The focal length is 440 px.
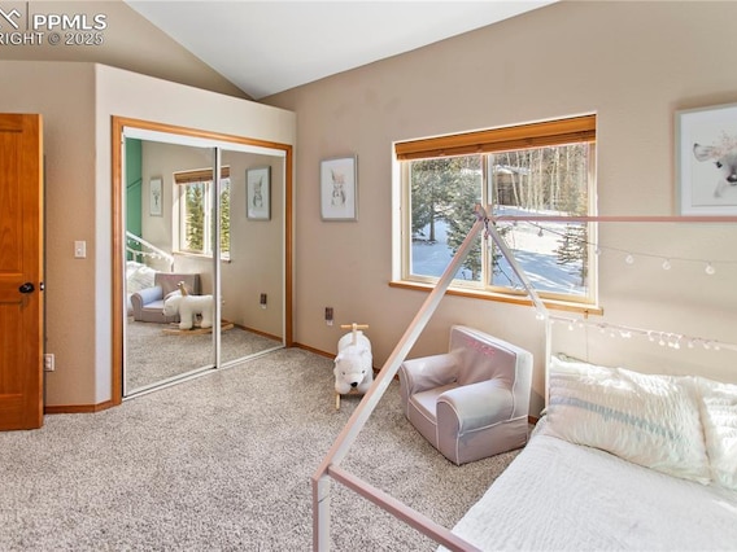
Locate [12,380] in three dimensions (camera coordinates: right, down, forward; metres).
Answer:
(-2.25, 0.66, 2.73)

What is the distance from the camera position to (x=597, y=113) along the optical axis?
2.57 meters

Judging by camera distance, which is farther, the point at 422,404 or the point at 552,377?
the point at 422,404

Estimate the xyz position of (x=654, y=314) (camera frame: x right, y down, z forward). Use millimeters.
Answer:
(1555, 208, 2430)

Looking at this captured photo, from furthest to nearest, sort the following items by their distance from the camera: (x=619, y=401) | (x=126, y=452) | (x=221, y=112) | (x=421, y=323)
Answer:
(x=221, y=112)
(x=126, y=452)
(x=619, y=401)
(x=421, y=323)

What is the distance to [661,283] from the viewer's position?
2.40 metres

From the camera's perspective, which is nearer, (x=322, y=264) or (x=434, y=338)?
(x=434, y=338)

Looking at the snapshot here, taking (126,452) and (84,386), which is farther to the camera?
(84,386)

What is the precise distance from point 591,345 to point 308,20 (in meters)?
3.05

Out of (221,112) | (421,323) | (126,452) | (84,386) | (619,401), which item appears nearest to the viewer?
(421,323)

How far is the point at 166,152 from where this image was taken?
3.47 meters

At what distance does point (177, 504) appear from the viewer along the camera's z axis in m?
2.04

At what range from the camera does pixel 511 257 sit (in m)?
2.10

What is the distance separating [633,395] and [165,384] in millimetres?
3197

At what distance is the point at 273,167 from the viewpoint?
14.1 ft

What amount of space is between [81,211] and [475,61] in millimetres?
2913

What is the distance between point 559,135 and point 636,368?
144 centimetres

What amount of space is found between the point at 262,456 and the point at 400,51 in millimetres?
3088

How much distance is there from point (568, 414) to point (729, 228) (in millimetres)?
1203

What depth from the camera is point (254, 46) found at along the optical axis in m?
3.79

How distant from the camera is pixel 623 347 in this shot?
254cm

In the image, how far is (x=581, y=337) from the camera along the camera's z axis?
2.69m

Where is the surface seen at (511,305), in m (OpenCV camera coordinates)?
(0.96, 0.20, 2.98)
